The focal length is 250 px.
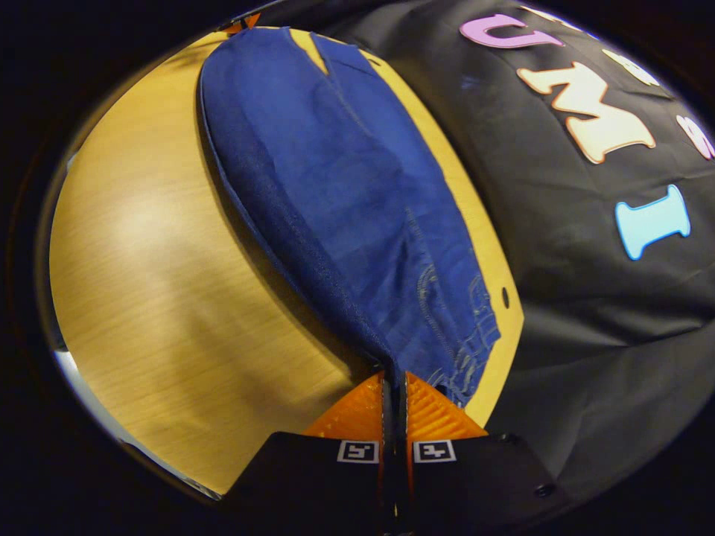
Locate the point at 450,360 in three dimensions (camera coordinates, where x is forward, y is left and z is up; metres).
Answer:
(0.231, -0.100, -0.118)

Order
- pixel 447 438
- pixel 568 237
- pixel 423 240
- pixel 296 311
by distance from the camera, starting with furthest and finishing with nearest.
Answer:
pixel 568 237, pixel 423 240, pixel 296 311, pixel 447 438

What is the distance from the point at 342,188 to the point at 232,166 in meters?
0.100

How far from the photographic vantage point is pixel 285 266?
0.133 m

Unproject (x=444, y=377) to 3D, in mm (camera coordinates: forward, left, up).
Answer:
(214, -87, -132)

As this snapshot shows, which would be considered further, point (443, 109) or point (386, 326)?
point (443, 109)

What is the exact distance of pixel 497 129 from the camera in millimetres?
429

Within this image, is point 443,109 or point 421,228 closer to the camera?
point 421,228

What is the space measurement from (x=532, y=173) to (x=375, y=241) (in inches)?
20.31

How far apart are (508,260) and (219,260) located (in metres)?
0.674

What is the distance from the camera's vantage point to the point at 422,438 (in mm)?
67

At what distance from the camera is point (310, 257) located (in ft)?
0.436

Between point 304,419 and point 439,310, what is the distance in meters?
0.185

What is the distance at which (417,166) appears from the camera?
30.5 centimetres

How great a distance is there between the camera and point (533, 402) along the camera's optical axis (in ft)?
1.613

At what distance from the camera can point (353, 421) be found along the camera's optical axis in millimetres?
84

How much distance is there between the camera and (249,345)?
12.1 centimetres

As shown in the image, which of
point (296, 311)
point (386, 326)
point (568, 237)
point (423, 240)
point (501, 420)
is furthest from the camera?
point (501, 420)

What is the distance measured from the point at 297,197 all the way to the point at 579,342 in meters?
0.884

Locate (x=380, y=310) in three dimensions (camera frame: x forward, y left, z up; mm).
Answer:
(187, -18, -38)

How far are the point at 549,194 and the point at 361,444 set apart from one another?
0.643 m

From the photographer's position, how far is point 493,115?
413mm

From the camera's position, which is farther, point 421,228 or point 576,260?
point 576,260
